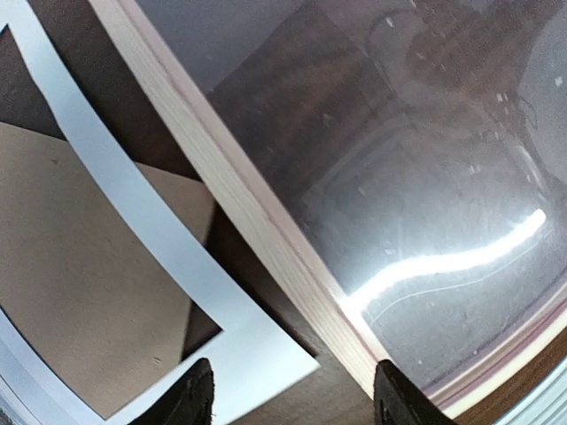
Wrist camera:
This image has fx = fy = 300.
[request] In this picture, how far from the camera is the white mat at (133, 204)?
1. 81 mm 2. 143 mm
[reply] 2.
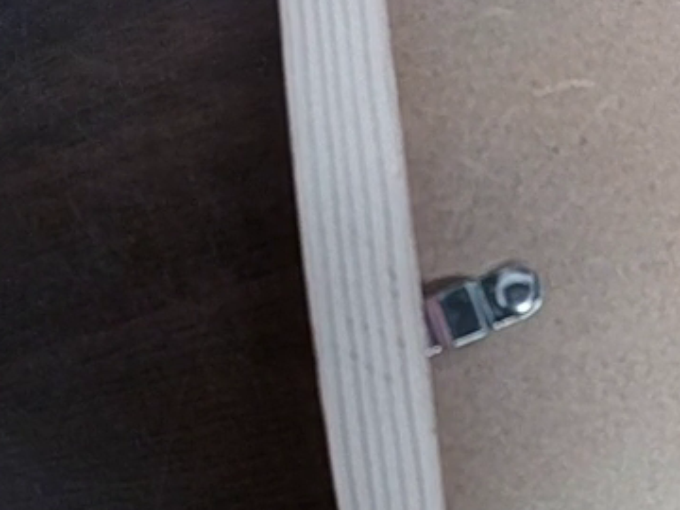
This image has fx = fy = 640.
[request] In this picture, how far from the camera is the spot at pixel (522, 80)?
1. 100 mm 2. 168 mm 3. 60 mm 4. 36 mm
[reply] 1.
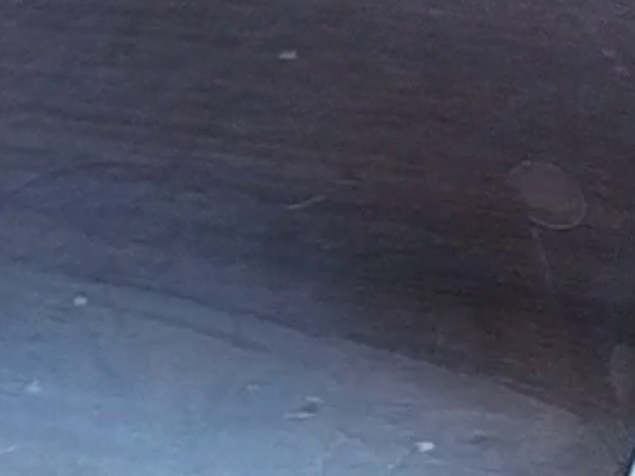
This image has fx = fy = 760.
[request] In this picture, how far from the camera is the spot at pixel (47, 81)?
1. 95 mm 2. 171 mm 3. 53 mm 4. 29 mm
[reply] 2.
